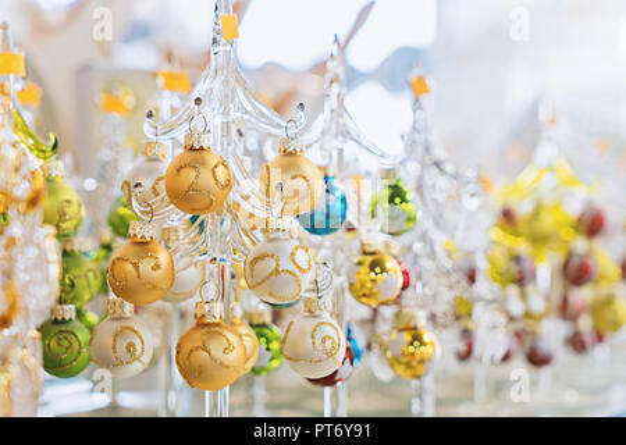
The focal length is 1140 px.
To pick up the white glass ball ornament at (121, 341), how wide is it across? about 0.031 m
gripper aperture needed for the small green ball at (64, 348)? about 0.030 m
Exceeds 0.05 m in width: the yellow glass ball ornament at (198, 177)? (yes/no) no
